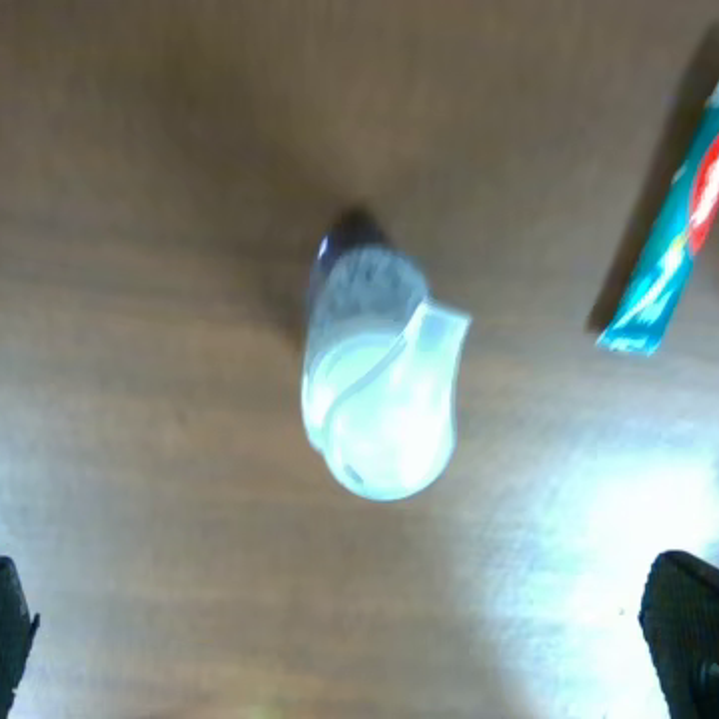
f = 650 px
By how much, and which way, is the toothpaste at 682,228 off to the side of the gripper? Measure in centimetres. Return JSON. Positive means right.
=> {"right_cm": 16}
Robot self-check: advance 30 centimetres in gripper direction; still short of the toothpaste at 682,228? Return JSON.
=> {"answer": false}
